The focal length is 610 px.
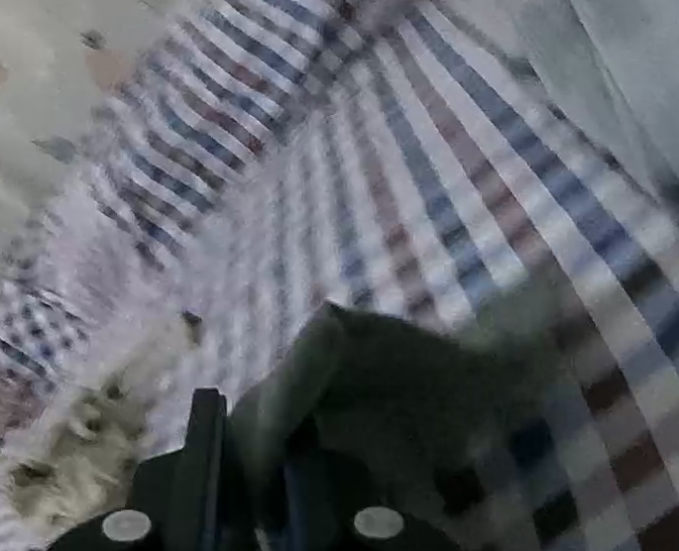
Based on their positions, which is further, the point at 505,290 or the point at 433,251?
the point at 433,251

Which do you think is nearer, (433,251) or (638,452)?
(638,452)

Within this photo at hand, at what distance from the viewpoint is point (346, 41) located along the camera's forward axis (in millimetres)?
929

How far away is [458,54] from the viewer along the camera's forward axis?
0.71 m

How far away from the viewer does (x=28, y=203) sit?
1592mm

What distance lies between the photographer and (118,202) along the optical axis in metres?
1.05

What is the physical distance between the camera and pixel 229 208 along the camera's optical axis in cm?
99.4

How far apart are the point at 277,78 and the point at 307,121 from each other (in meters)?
0.09

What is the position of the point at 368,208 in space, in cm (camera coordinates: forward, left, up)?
(64.0, -3.1, 7.0)

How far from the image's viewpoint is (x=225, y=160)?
1033mm

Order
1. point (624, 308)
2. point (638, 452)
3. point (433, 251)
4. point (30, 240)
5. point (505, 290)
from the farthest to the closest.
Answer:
point (30, 240)
point (433, 251)
point (505, 290)
point (624, 308)
point (638, 452)

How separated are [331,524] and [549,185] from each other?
0.44m

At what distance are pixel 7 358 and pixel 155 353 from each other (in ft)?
1.86

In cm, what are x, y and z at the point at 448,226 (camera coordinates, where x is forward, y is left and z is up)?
(52.9, -9.6, 4.2)

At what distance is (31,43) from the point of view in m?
1.35

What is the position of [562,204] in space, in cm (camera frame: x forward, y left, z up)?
(44.6, -17.3, 5.2)

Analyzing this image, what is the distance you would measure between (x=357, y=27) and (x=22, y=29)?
37.94 inches

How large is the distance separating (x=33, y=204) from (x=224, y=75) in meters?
0.94

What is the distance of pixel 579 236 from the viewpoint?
402 millimetres

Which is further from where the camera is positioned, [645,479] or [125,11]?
[125,11]

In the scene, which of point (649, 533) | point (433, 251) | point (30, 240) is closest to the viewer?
point (649, 533)

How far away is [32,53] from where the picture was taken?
136.2 centimetres

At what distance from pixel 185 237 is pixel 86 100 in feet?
2.19
